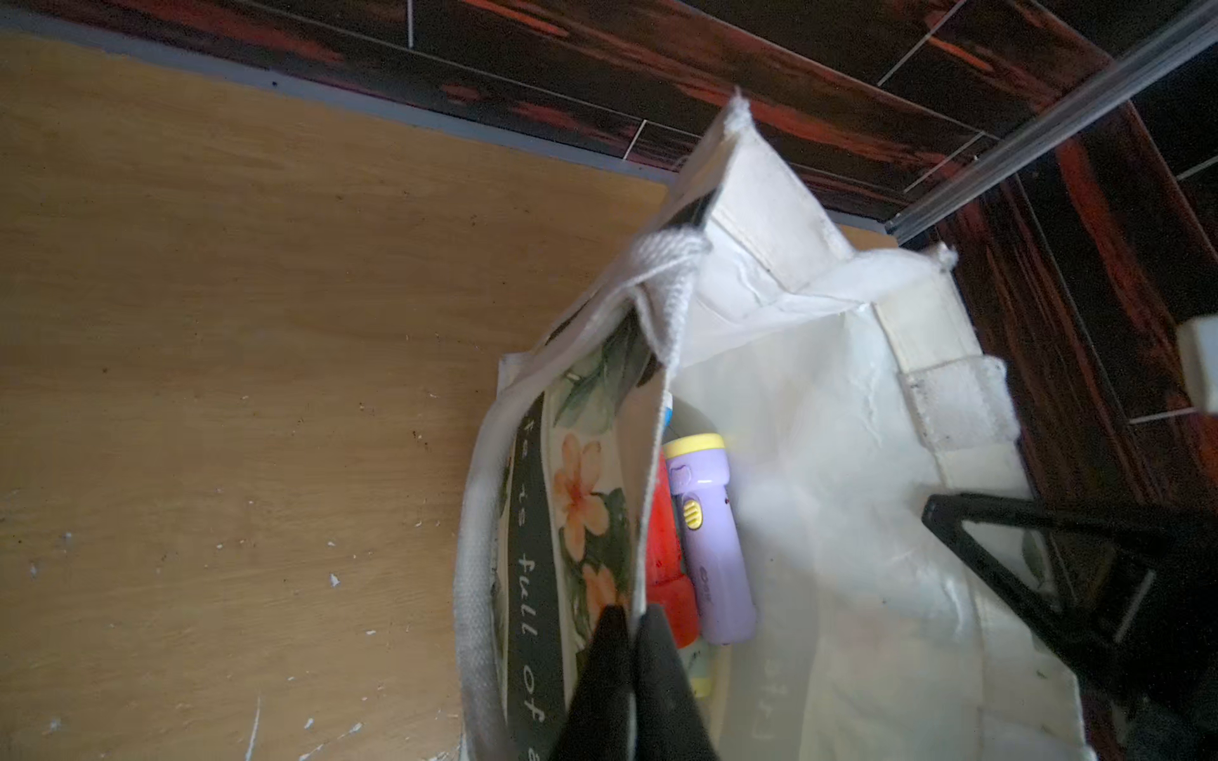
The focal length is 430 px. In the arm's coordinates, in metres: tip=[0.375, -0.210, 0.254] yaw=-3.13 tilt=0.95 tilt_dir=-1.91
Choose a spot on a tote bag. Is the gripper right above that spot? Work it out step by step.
Tote bag: at (810, 461)
Spot straight below the gripper: (620, 623)
Gap right in the picture ≈ 0.152 m
Gap up in the picture ≈ 0.064 m
Picture right, in the arm's axes = (cos(yaw), sin(yaw)) = (cos(-3.13), sin(-3.13)) = (-1.000, -0.012)
Picture up, in the arm's axes = (-sin(yaw), cos(yaw)) = (0.012, -1.000)
Move = gap right · picture right + gap up · picture up = 0.152 · (-1.000, -0.012) + 0.064 · (0.012, -1.000) = (-0.151, -0.066) m
New position = tip + move = (0.375, -0.210) + (-0.151, -0.066) = (0.224, -0.276) m
Distance to move = √((-0.151)² + (-0.066)²) = 0.165 m
Lined up (within 0.02 m)? 0.165 ≥ 0.02, so no
